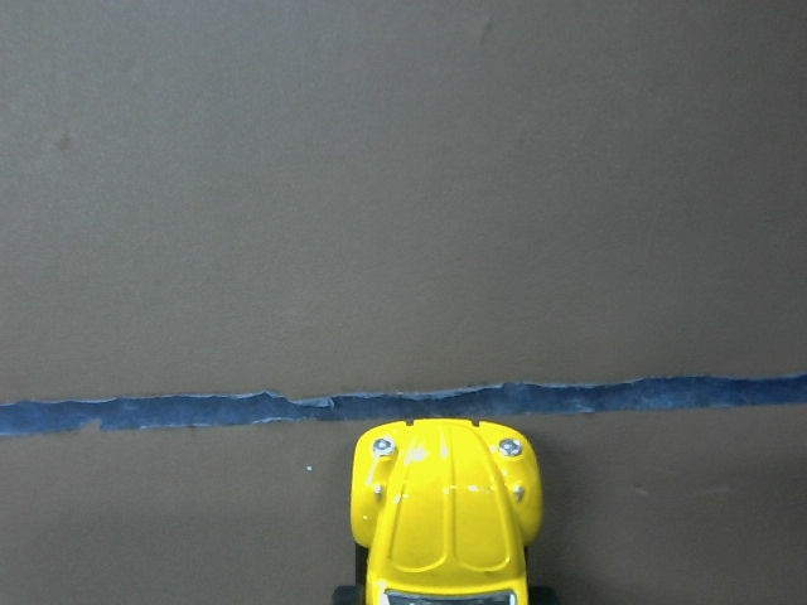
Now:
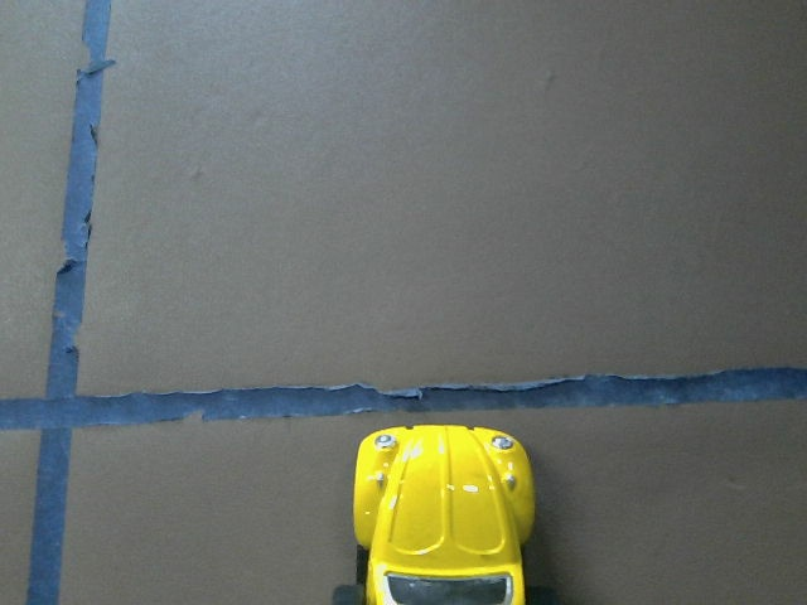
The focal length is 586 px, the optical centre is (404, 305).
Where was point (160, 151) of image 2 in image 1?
[14, 110]
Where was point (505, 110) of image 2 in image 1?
[433, 67]
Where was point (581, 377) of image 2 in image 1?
[500, 385]
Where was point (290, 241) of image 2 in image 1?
[182, 229]
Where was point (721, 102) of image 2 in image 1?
[683, 67]
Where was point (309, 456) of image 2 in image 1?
[218, 466]
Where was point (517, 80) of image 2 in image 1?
[450, 27]
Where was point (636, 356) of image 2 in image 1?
[557, 363]
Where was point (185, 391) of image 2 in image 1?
[78, 399]
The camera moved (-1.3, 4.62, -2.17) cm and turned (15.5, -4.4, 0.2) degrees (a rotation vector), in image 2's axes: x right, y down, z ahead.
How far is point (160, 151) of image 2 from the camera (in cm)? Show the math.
Match in image 1: (14, 110)
Lens distortion: small
Corrected for the turn = (14, 110) rotated by (-15.5, 4.4, -0.2) degrees = (92, 281)
Parallax in y = 281 - 151 = 130 px
Pixels from centre = 281 - 305 = -24 px
Depth = (focal length * move down - pixels from centre * move ahead) / parallax = (586 * 4.62 - (-24) * (-2.17)) / 130 = (2707.32 - 52.08) / 130 = 2655.24 / 130 = 20.4 cm
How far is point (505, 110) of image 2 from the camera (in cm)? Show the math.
Match in image 1: (433, 67)
Lens distortion: small
Corrected for the turn = (433, 67) rotated by (-15.5, 4.4, -0.2) degrees = (475, 236)
Parallax in y = 236 - 110 = 126 px
Pixels from centre = 236 - 305 = -69 px
Depth = (focal length * move down - pixels from centre * move ahead) / parallax = (586 * 4.62 - (-69) * (-2.17)) / 126 = (2707.32 - 149.73) / 126 = 2557.59 / 126 = 20.3 cm
